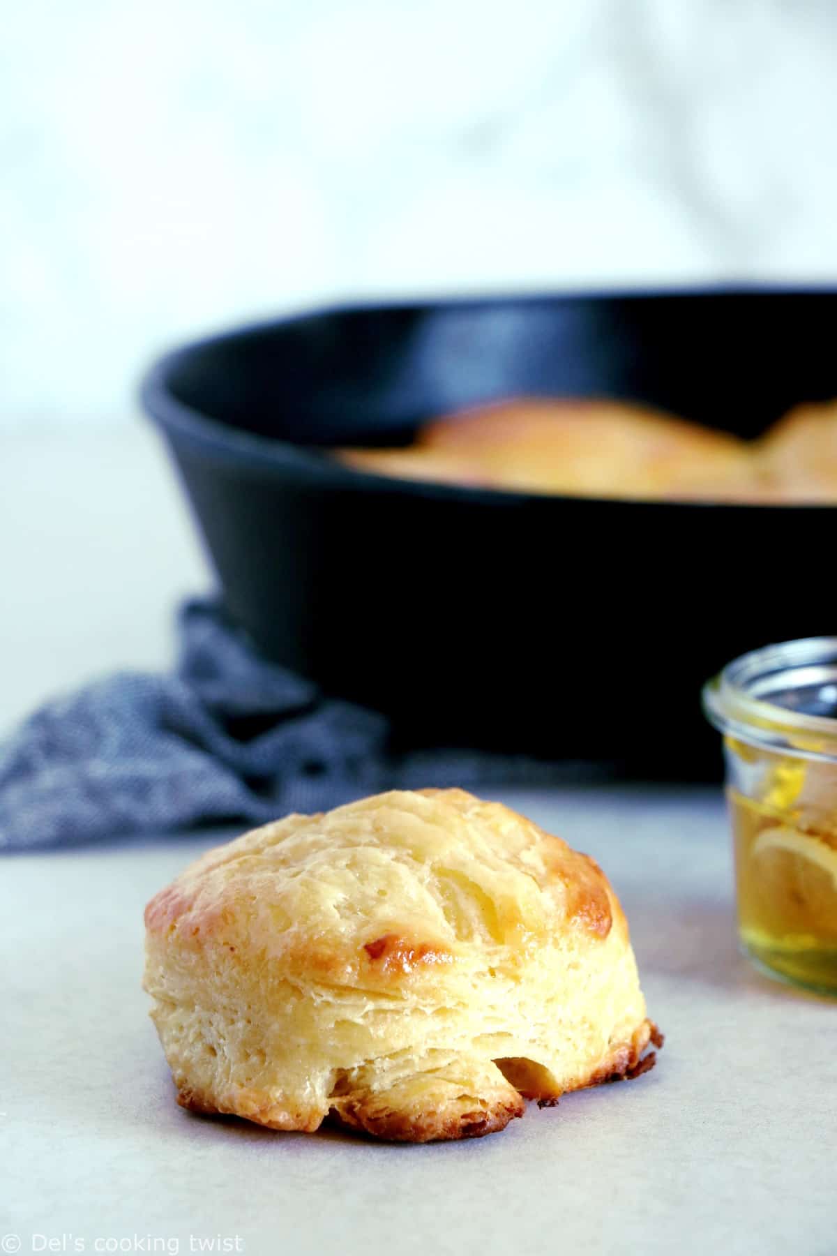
Q: how long is the buttermilk biscuit located at (393, 970)
I need it in cm. Number only.
A: 6.5
Q: Camera-to-buttermilk biscuit located at (393, 970) range, in cm? Number only.
A: 34.3
